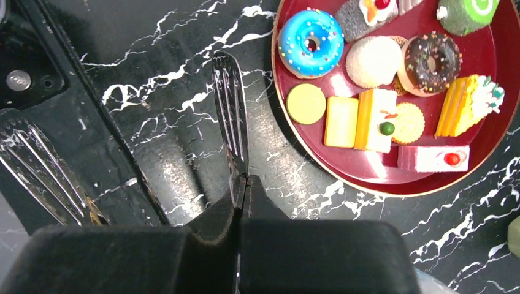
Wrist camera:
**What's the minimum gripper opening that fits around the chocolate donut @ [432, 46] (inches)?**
about 2.5 inches

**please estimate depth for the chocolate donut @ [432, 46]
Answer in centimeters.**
about 28.2 centimeters

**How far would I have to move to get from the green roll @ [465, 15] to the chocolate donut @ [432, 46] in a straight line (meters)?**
about 0.053 meters

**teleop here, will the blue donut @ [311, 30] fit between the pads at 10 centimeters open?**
yes

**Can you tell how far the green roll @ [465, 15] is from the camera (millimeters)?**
about 288 millimeters

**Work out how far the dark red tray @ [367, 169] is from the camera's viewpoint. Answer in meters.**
about 0.311 meters

